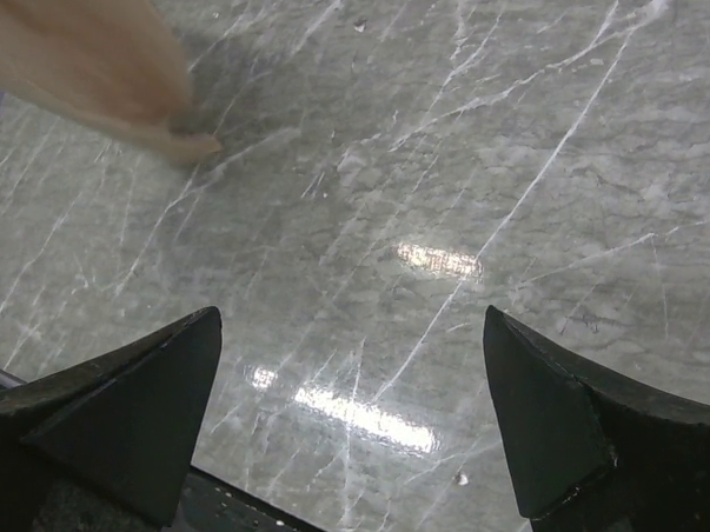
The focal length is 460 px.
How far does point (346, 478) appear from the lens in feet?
1.15

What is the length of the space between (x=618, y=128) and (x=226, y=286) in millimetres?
339

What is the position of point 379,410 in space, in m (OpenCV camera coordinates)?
(0.019, 0.108, 0.349)

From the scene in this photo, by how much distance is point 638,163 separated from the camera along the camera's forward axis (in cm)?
30.9

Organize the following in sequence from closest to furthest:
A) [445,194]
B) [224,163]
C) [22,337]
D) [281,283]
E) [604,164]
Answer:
[604,164] < [445,194] < [281,283] < [224,163] < [22,337]

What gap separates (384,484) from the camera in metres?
0.34

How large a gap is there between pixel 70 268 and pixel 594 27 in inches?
21.60

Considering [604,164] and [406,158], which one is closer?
[604,164]

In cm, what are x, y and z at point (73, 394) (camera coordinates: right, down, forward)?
(-4.9, 2.2, 8.1)

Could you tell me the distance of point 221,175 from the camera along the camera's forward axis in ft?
1.47

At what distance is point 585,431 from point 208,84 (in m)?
0.49

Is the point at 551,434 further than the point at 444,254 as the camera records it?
No

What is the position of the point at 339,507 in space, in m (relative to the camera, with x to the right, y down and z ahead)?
(-0.011, 0.182, 0.348)

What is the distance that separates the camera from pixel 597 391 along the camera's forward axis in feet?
0.26

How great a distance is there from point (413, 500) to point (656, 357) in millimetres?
189

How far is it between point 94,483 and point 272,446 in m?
0.32

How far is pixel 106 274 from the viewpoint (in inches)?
19.11

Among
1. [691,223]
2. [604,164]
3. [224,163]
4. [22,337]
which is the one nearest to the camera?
[691,223]

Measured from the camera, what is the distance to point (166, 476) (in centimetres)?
11.1

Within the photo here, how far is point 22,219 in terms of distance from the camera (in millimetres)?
555

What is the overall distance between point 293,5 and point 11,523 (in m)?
0.48

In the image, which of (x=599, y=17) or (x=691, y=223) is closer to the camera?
(x=691, y=223)

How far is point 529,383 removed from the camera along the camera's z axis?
10.5 centimetres
